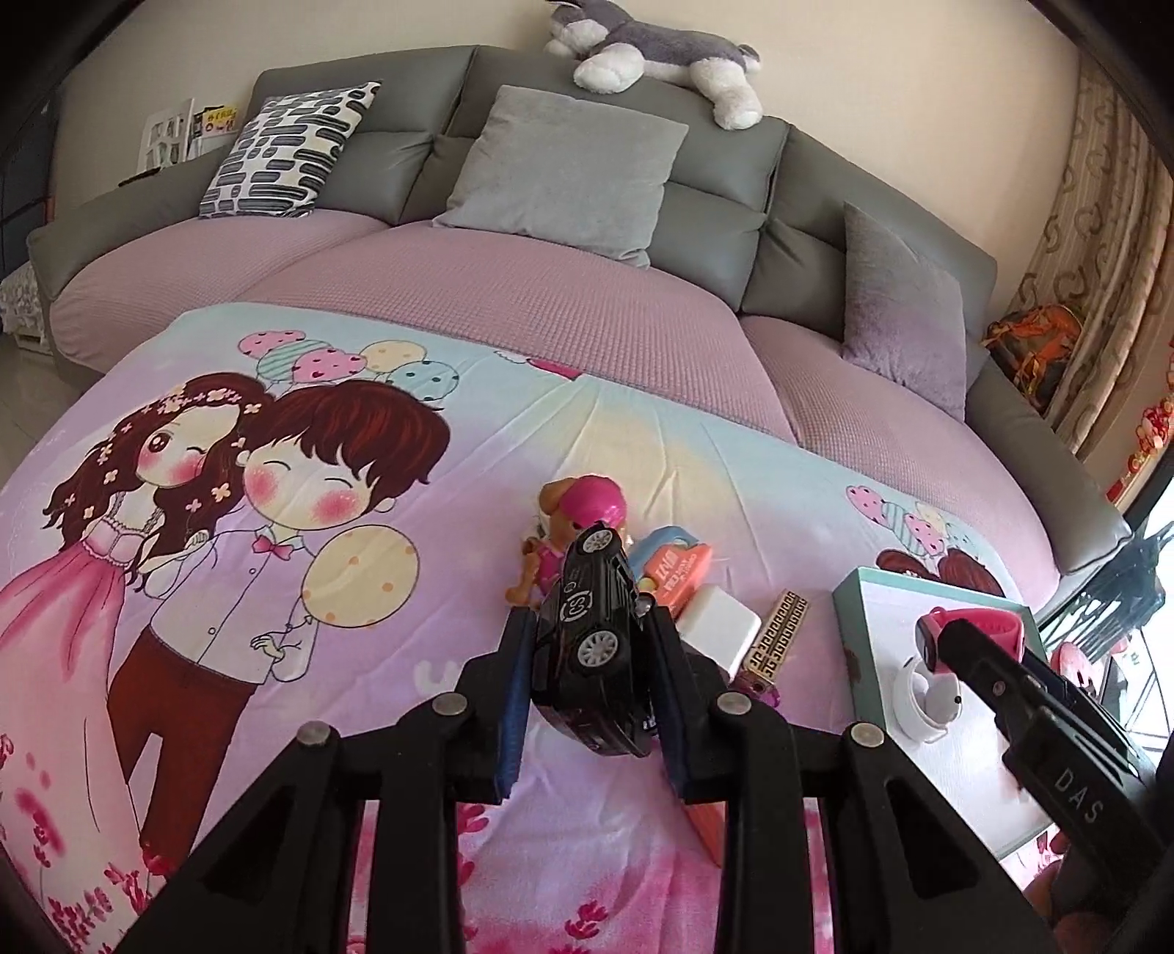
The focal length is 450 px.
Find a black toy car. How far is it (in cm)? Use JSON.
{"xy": [596, 639], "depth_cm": 10.1}
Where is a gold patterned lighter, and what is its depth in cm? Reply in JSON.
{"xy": [782, 635], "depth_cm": 23.1}
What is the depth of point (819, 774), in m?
0.063
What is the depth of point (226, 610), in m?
0.170
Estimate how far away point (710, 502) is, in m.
0.318
